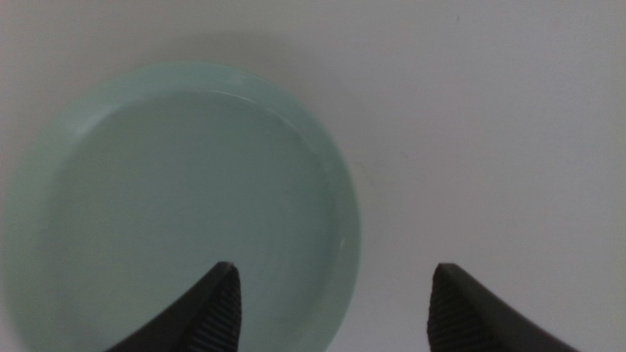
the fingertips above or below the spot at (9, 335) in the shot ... above
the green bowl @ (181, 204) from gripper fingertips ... 152 millimeters
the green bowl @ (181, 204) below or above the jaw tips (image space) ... above
